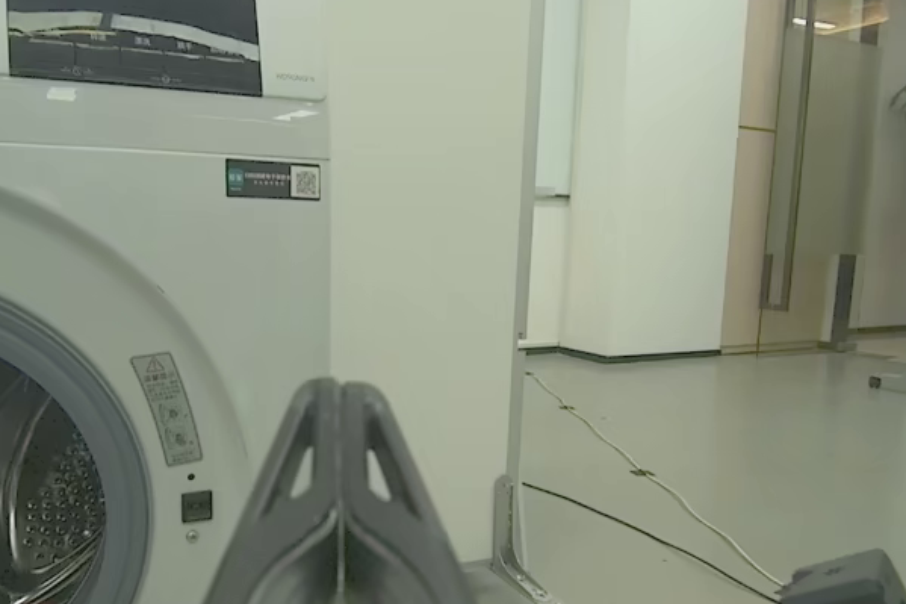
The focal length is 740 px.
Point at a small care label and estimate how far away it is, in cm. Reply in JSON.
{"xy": [253, 179], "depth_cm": 43.7}
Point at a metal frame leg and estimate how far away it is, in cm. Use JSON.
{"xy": [508, 527], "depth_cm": 128.7}
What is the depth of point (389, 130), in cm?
109.2
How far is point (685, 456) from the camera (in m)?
2.191
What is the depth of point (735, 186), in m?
3.689
